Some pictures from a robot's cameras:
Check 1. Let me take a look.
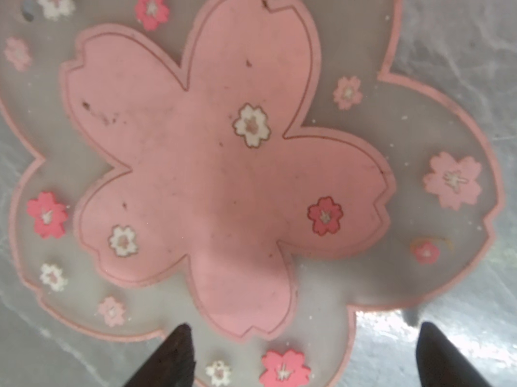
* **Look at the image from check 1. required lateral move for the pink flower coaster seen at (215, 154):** left
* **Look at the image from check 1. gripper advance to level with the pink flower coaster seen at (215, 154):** 24 mm
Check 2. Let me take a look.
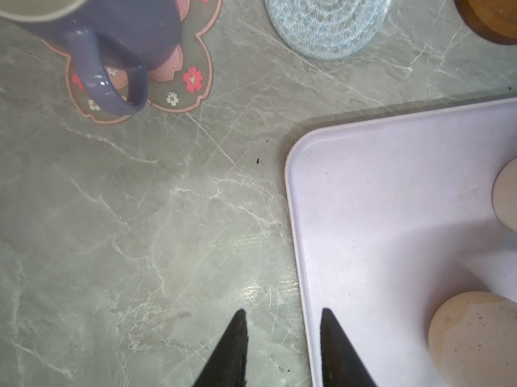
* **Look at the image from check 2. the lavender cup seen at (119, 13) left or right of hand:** left
